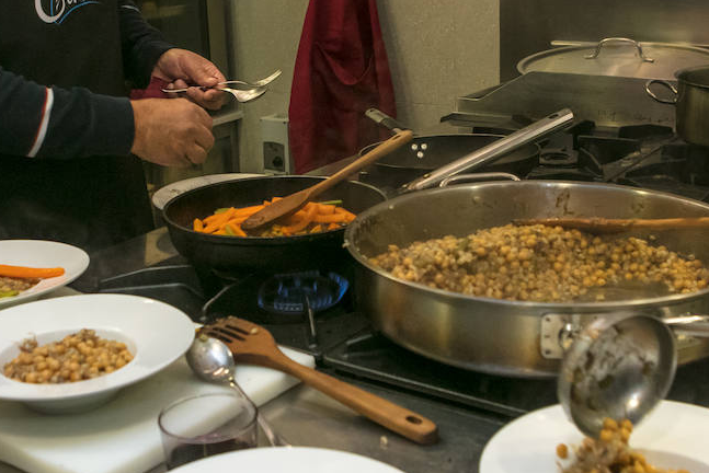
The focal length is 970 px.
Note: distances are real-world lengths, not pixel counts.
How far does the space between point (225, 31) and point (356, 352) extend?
3184 millimetres

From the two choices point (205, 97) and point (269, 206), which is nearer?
point (269, 206)

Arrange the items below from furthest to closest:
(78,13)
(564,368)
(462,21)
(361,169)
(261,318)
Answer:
(462,21) → (78,13) → (361,169) → (261,318) → (564,368)

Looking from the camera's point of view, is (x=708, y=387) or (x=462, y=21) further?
(x=462, y=21)

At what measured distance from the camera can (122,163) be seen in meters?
2.15

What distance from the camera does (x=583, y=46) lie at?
113 inches

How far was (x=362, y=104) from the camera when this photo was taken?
377cm

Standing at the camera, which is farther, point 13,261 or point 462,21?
point 462,21

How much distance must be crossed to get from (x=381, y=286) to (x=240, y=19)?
3.22m

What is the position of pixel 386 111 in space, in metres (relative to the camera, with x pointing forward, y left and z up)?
(3.74, -0.12, 0.49)

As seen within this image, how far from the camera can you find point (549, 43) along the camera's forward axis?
3.35 meters

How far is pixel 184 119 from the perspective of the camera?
1754 millimetres

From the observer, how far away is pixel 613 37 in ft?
9.89

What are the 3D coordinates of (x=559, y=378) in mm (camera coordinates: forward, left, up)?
(935, -192, -133)

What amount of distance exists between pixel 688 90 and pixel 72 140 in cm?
120

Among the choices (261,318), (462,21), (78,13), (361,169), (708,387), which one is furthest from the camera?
(462,21)

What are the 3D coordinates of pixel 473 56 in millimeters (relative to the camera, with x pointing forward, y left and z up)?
(3624, -441, 673)

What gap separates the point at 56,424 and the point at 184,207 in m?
0.56

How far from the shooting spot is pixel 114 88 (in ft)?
6.86

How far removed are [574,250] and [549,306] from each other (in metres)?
0.39

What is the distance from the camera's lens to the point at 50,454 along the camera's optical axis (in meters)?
1.00

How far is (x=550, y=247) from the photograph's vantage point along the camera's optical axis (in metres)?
1.37

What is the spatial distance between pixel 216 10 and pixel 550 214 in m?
2.87
